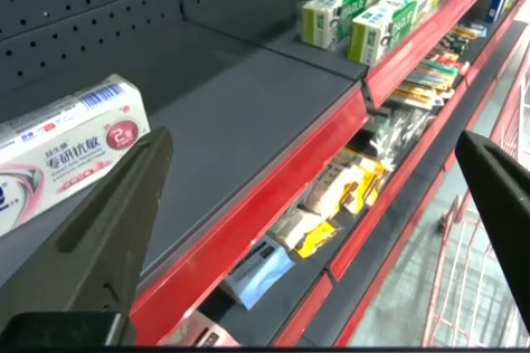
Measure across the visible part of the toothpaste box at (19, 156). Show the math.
Physical size ≈ 6.9 cm
Opposite edges: (1, 124), (49, 207)
Size in the image = √((49 - 1)² + (207 - 124)²) = 96 px
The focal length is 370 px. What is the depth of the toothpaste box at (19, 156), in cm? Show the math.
Depth = focal length × physical size / size in the image = 370 × 6.9 / 96 = 26.6 cm
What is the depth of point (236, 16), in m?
0.57
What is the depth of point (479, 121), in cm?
181.4
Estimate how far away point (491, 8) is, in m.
1.39
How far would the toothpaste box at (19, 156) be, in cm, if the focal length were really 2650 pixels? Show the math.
Depth = focal length × physical size / size in the image = 2650 × 6.9 / 96 = 190.5 cm
